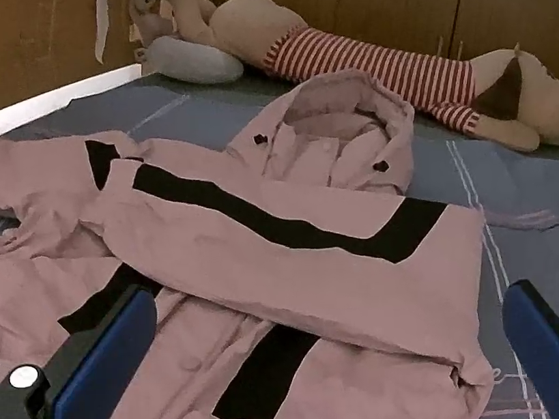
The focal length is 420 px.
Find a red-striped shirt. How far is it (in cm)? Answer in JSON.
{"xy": [439, 85], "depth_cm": 101.9}
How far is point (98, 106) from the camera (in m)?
0.820
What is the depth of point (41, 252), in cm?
34.3
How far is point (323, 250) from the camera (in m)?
0.427
